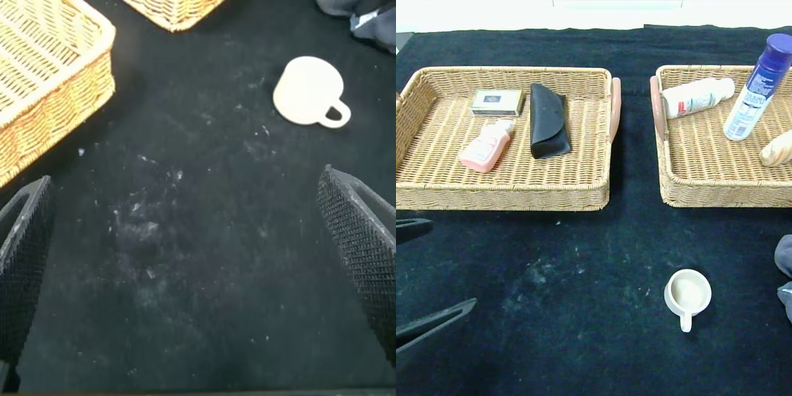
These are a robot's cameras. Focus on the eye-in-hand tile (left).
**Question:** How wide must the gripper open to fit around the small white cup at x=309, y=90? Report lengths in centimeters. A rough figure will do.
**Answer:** The physical width of the small white cup at x=309, y=90 comes out to 6 centimeters.

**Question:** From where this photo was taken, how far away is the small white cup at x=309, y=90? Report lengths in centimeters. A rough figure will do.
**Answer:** The small white cup at x=309, y=90 sits 33 centimeters from the camera.

